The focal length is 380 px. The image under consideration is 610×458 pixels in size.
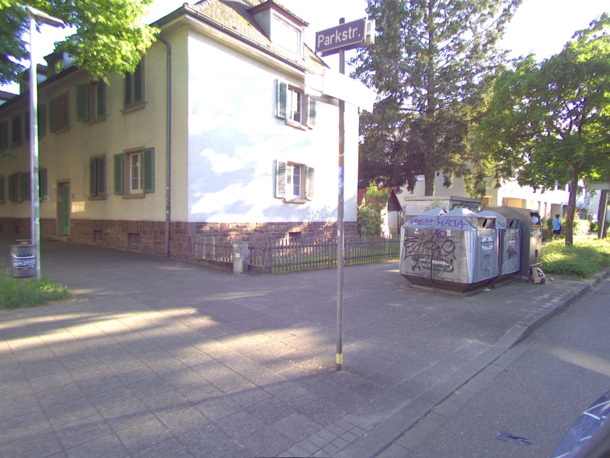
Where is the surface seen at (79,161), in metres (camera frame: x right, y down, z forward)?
(-8.92, -2.56, 14.63)

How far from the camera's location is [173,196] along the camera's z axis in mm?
11031

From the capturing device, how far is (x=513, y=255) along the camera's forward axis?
862 cm

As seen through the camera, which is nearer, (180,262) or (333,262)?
(180,262)

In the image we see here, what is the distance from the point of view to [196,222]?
10.8 metres

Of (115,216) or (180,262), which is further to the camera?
(115,216)

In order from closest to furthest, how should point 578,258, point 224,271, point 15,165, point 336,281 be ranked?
1. point 336,281
2. point 224,271
3. point 578,258
4. point 15,165

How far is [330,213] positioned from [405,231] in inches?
341

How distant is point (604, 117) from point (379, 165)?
50.1 ft

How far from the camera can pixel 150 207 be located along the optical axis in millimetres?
11750

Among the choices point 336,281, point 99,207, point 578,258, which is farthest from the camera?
point 99,207

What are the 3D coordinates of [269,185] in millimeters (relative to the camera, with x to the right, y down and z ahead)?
(-1269, -1483, 13325)

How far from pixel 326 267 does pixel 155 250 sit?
17.5 ft

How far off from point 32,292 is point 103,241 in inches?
341

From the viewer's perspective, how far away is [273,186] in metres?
13.5

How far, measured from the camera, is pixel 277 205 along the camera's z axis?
13.7 meters

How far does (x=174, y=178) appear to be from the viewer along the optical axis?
11.0 meters

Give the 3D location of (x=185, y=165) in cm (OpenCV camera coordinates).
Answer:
(-343, -173, 1066)

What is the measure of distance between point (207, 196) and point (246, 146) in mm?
2264

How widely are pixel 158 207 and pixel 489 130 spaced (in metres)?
13.3

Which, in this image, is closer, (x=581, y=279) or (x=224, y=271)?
(x=224, y=271)

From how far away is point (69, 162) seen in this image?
49.9 feet

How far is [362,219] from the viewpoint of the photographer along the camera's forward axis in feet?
63.5
